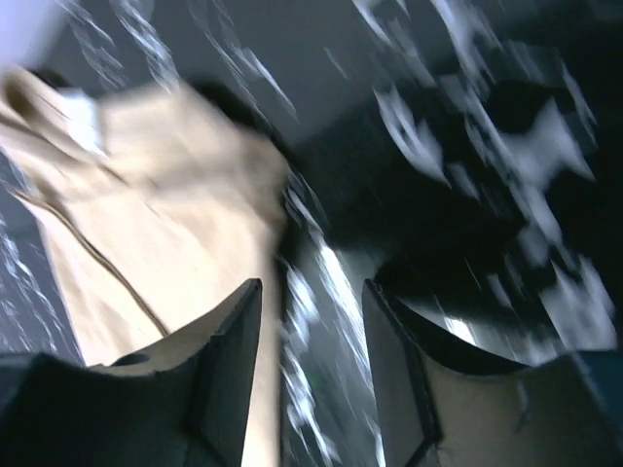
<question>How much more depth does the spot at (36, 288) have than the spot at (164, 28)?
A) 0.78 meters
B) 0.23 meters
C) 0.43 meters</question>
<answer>B) 0.23 meters</answer>
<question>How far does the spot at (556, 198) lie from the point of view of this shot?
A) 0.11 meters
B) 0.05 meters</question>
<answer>A) 0.11 meters</answer>
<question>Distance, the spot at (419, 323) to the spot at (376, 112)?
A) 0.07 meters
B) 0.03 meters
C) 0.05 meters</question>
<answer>A) 0.07 meters</answer>
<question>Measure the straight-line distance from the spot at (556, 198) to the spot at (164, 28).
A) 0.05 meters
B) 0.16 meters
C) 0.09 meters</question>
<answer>B) 0.16 meters</answer>
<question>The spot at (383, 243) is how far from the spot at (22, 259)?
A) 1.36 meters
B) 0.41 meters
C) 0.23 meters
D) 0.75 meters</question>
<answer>B) 0.41 meters</answer>
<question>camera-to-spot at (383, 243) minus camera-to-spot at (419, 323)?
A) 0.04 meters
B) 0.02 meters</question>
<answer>A) 0.04 meters</answer>
